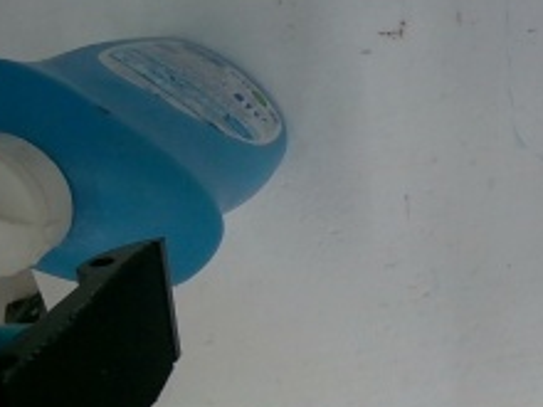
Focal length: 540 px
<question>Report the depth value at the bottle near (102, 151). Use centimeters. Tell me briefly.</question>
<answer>About 15 cm.</answer>
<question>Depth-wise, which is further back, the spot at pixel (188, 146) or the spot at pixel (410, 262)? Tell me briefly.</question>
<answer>Looks like the spot at pixel (410, 262).</answer>
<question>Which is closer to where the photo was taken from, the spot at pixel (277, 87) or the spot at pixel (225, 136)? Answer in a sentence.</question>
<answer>The closer one is the spot at pixel (225, 136).</answer>
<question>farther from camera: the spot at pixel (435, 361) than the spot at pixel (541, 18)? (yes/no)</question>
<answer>Yes.</answer>
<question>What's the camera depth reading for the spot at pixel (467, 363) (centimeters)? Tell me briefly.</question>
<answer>About 34 cm from the camera.</answer>
